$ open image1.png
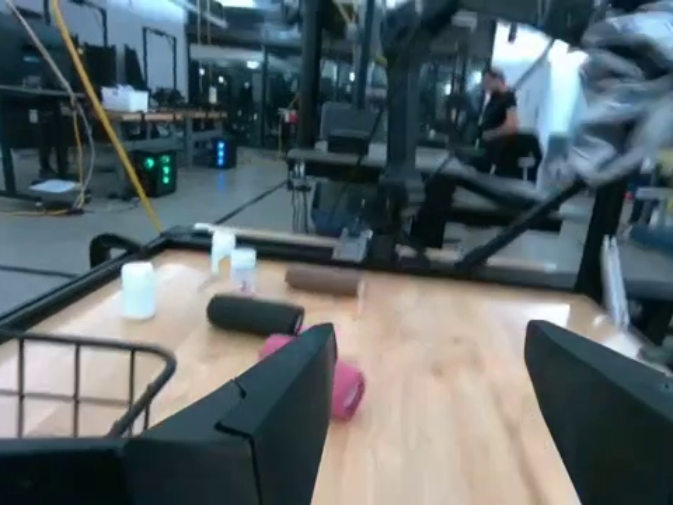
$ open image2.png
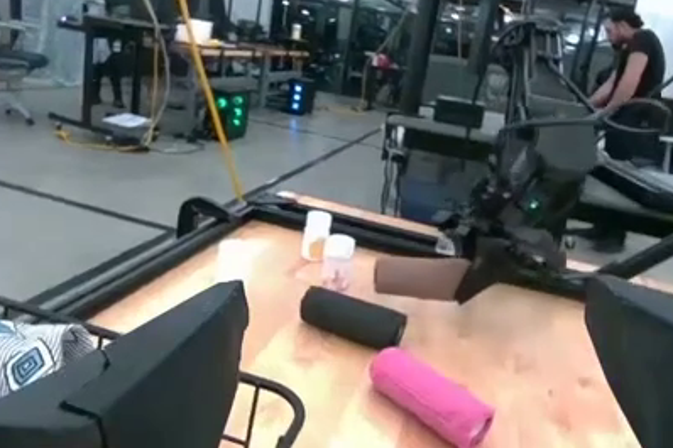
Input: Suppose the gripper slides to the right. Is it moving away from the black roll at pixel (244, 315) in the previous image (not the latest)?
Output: Yes.
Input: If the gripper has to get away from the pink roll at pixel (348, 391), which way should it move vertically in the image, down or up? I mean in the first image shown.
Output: Up.
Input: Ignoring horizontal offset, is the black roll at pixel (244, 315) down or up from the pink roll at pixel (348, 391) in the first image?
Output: Up.
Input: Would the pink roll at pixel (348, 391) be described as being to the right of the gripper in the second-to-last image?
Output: No.
